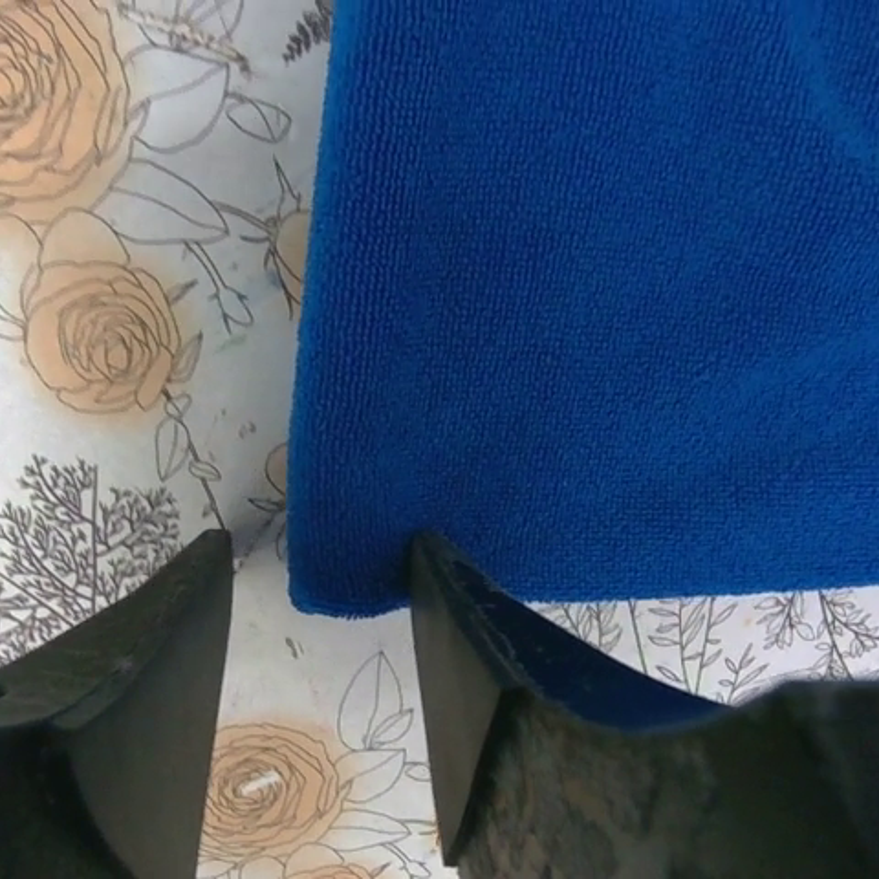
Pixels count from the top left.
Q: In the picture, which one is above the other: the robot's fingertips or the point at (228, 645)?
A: In the picture, the robot's fingertips are above the point at (228, 645).
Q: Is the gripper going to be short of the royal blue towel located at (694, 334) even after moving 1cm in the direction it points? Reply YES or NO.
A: YES
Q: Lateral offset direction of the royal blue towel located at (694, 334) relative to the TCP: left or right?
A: Right, judging by the image.
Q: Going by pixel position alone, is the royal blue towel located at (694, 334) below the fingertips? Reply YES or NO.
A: NO.
